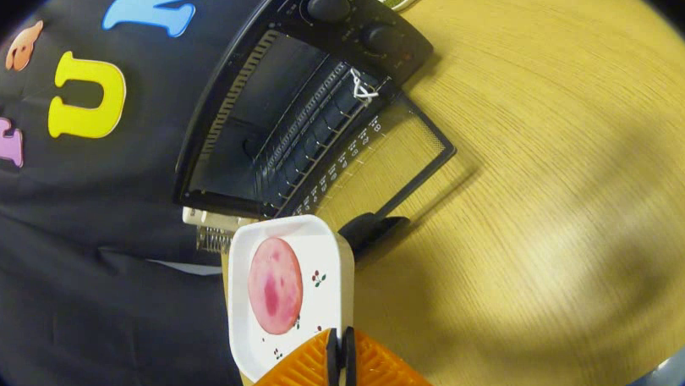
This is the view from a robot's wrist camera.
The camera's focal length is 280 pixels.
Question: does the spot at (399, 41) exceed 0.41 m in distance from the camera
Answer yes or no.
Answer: No

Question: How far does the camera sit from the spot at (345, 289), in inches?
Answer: It's roughly 5.5 in from the lens.

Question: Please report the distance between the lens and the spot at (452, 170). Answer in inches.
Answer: The camera is 9.1 in from the spot at (452, 170).

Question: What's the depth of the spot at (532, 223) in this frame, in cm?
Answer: It's 16.6 cm away.

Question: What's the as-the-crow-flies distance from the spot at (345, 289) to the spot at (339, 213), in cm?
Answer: Just about 19.9 cm.

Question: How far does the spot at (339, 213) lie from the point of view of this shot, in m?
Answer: 0.335 m, roughly.

